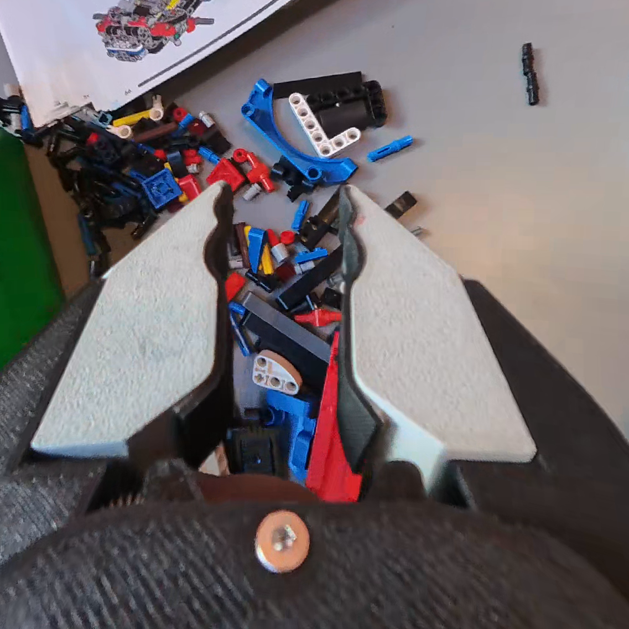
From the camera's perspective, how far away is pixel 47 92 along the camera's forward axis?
224 mm

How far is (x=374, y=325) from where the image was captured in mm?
85

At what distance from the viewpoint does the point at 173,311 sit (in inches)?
3.35

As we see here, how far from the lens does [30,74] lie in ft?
0.739

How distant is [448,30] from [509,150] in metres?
0.074

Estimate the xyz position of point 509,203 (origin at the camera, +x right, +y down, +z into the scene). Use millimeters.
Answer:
(97, -59, 224)

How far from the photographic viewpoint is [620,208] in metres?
0.222

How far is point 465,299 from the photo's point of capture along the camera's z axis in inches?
3.59

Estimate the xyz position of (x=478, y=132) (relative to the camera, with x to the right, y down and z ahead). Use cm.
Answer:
(8.5, -9.7, 22.3)

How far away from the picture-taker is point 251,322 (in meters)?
0.224

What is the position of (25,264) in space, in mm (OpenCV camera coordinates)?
(-137, -25, 202)

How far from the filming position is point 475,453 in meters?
0.069

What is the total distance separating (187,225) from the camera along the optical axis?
0.347 feet
